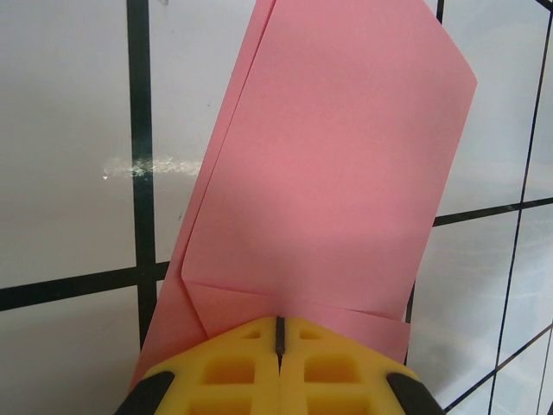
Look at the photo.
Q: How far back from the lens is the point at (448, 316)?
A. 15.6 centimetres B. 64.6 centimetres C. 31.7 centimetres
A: A.
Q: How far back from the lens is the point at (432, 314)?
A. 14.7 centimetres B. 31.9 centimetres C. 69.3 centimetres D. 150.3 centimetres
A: A.
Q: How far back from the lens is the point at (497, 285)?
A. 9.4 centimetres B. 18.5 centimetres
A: B.
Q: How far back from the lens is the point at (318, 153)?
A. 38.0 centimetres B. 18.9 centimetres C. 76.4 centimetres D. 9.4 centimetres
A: D.
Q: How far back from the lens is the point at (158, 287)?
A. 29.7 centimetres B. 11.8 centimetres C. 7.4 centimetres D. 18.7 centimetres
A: C.
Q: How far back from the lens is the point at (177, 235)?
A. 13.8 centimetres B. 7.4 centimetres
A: B.
